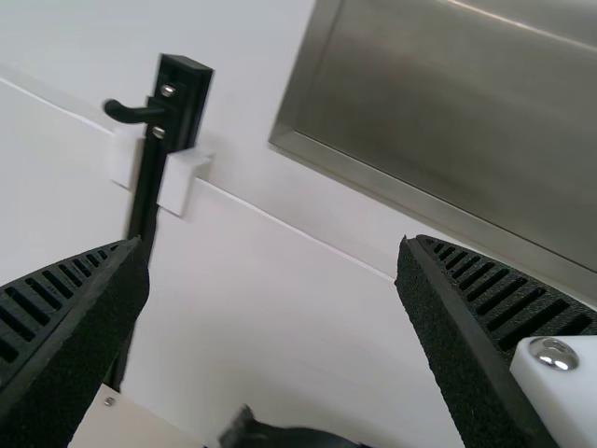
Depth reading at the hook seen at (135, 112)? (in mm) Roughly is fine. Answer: 326
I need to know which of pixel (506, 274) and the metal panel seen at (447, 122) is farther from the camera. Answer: metal panel seen at (447, 122)
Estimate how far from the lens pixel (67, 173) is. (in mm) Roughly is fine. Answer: 444
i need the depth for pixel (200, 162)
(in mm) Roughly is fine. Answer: 392
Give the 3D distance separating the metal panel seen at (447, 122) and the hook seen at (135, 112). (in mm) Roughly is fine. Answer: 347
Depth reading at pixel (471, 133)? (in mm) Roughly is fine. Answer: 440
